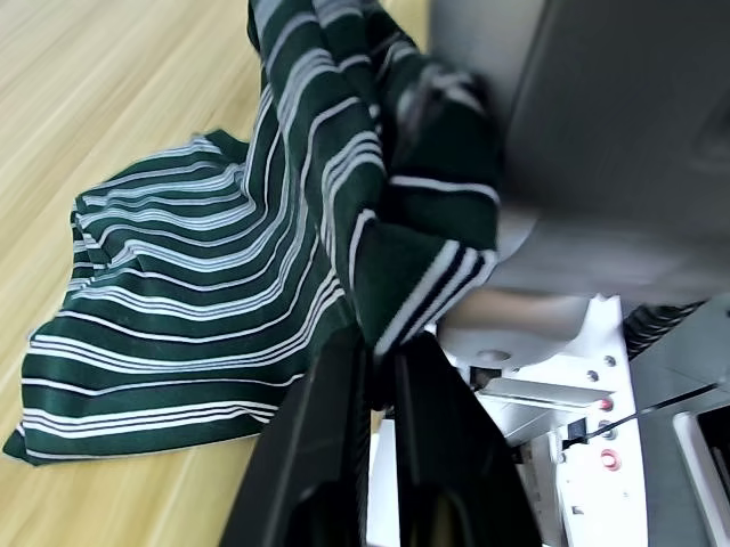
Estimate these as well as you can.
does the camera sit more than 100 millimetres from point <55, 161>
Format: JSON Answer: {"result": true}
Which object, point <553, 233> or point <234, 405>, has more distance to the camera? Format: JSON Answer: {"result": "point <234, 405>"}
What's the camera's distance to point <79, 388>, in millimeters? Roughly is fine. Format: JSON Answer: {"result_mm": 195}
